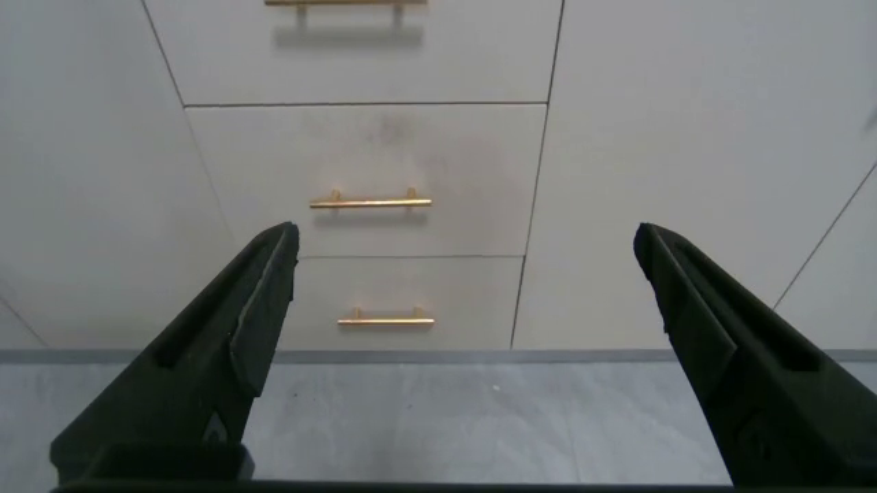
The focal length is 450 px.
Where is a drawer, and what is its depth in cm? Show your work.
Pixel: (458, 49)
Edges: (165, 52), (552, 52)
Size in the image = 552 - 165 = 387 px
Physical size ~ 39.9 cm
Depth = focal length * physical size / size in the image = 450 * 39.9 / 387 = 46.4 cm
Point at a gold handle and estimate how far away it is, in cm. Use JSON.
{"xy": [413, 200], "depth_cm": 56.7}
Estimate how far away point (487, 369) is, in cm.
79.6
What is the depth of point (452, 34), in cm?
44.7
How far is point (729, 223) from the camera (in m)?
0.610
